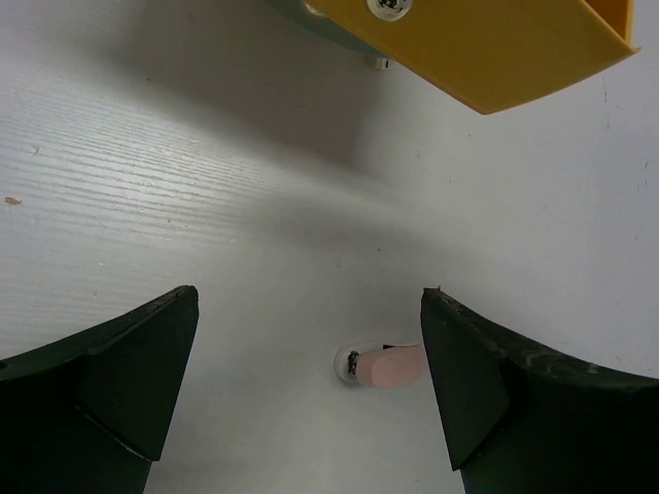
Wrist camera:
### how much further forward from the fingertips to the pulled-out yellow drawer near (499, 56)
About 10.7 centimeters.

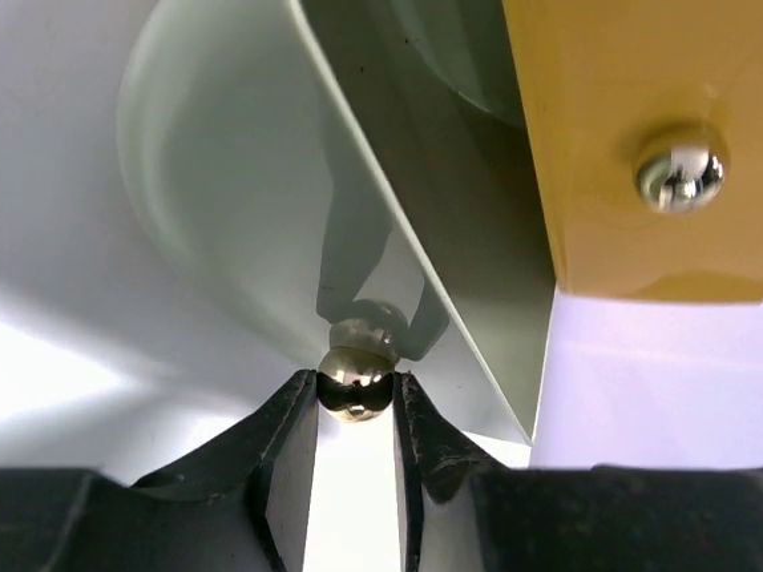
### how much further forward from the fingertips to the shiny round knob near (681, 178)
About 3.4 centimeters.

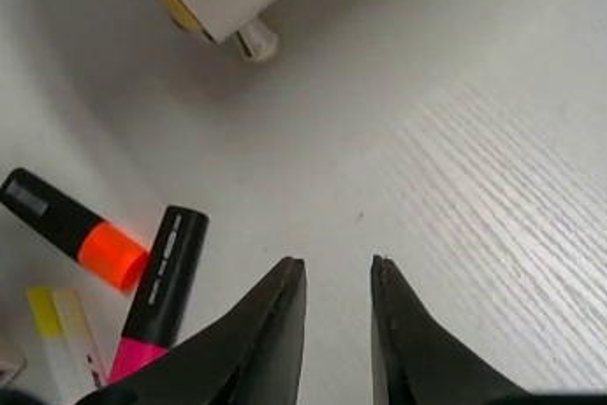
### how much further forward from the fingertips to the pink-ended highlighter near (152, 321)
About 9.1 centimeters.

